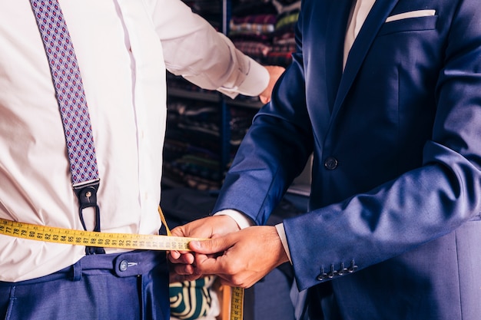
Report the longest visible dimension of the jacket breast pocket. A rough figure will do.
0.1 m, roughly.
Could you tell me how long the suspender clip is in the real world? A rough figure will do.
0.1 m end to end.
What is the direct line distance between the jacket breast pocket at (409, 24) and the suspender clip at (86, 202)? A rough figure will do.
0.6 m or so.
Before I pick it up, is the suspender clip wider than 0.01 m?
Yep.
